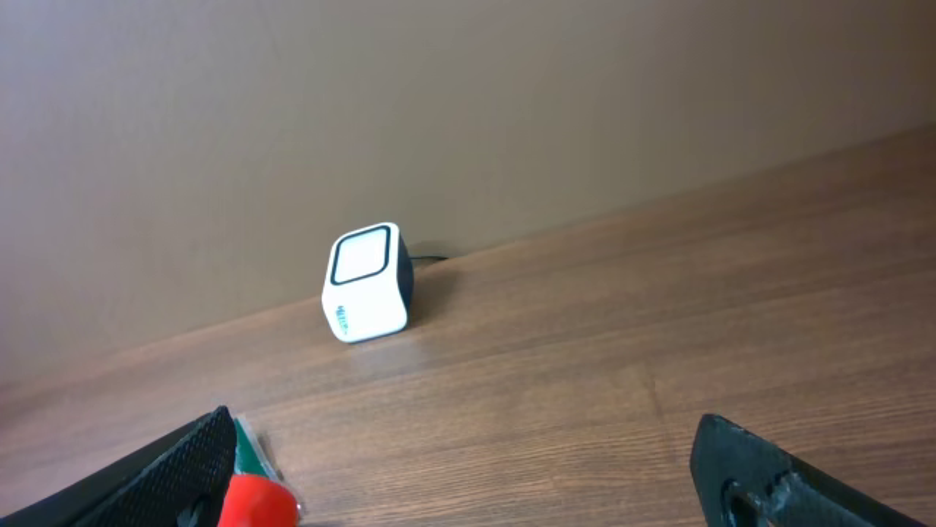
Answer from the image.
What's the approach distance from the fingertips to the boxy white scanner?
~38.3 centimetres.
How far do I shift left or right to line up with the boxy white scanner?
Left by 10.4 centimetres.
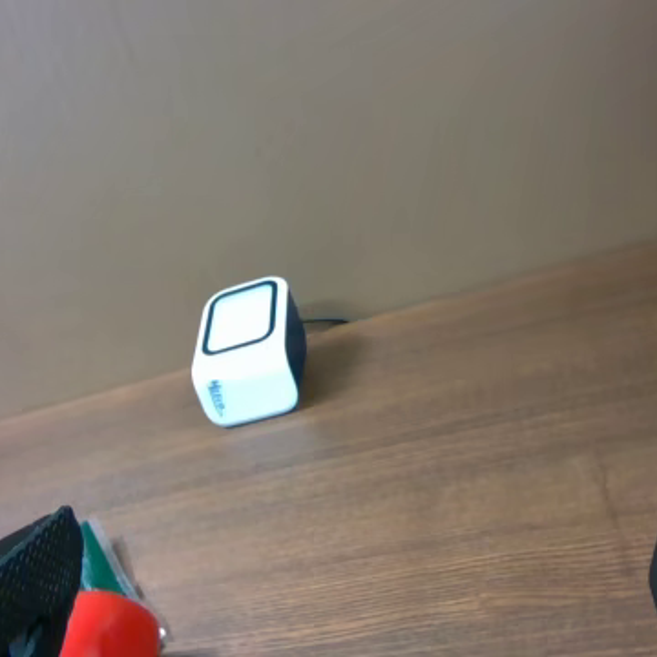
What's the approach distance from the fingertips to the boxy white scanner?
~39.5 centimetres.
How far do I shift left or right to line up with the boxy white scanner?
Left by 10.2 centimetres.
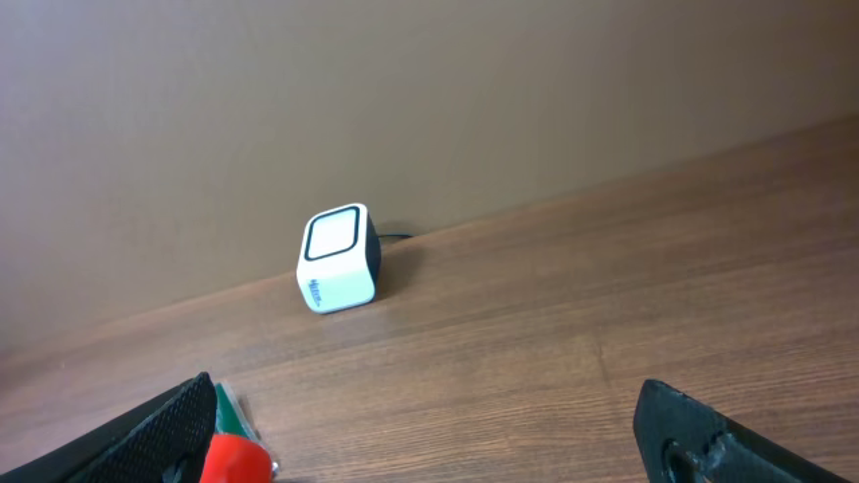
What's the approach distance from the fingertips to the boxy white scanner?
~39.7 centimetres.
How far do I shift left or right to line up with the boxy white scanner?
Left by 10.3 centimetres.
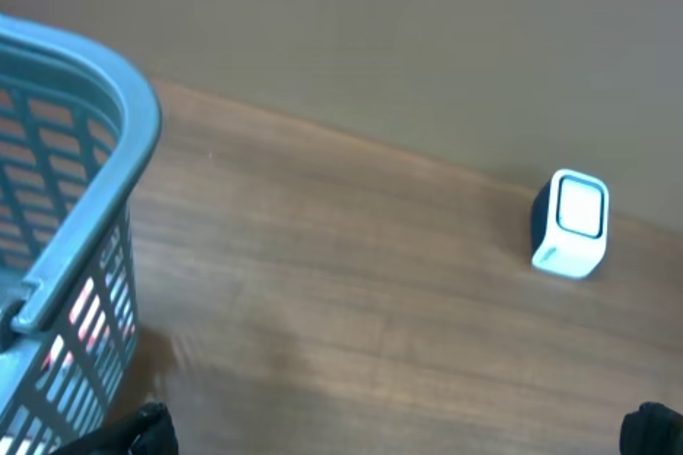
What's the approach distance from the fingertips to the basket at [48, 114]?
~23.3 centimetres.
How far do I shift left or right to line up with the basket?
Left by 22.4 centimetres.
